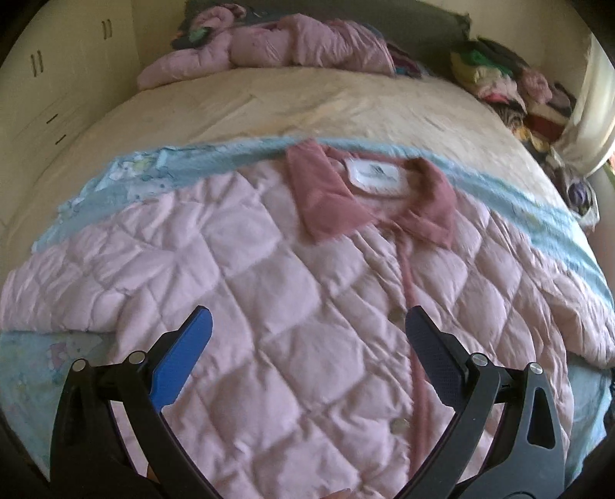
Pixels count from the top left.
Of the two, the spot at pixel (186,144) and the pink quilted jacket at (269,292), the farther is the spot at pixel (186,144).
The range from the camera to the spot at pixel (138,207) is 9.8 inches.
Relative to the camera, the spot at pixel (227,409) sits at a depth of 5.4 inches.
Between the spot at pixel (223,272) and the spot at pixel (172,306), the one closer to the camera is the spot at pixel (172,306).
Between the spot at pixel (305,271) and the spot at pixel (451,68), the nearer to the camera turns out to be the spot at pixel (305,271).
